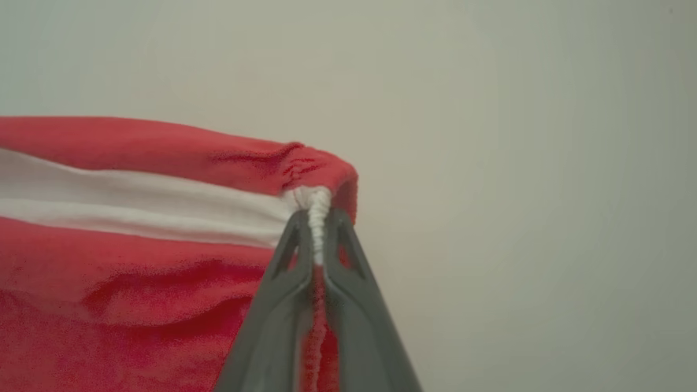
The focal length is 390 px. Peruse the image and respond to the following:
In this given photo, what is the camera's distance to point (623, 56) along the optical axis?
205mm

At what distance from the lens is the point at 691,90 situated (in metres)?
0.200

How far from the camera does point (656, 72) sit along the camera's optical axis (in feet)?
0.666

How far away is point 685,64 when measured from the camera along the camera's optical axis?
20.1 cm

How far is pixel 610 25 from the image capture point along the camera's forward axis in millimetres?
207

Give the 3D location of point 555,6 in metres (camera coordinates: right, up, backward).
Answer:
(0.110, 0.100, -0.210)

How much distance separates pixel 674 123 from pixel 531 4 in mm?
96

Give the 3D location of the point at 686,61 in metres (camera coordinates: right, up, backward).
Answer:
(0.174, 0.070, -0.202)

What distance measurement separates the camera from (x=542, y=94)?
209mm

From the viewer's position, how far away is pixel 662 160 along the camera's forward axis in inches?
7.90

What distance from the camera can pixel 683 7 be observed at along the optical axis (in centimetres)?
20.3

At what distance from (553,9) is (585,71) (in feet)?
0.122

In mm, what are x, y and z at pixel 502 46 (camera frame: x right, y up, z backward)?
(83, 80, -213)

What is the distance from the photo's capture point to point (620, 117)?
0.204 m
